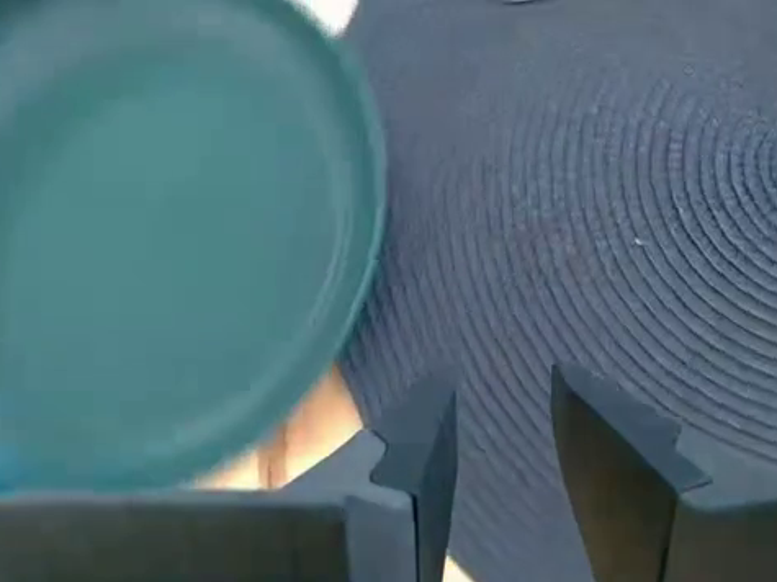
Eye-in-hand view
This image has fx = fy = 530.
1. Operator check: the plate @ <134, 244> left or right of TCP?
left
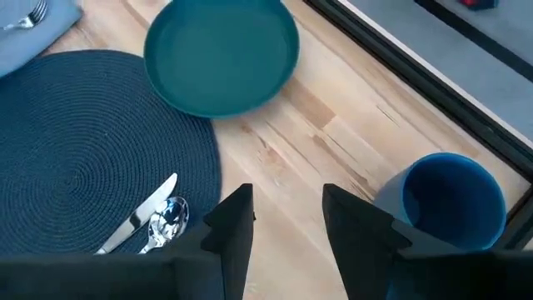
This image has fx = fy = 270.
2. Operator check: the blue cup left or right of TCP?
right
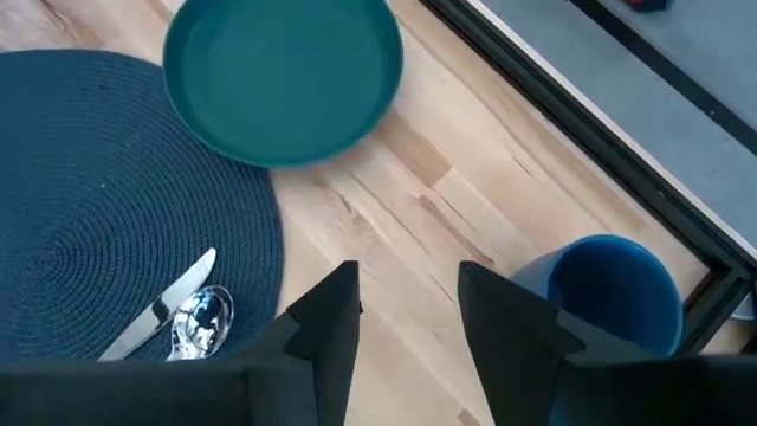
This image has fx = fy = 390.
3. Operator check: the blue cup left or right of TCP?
right
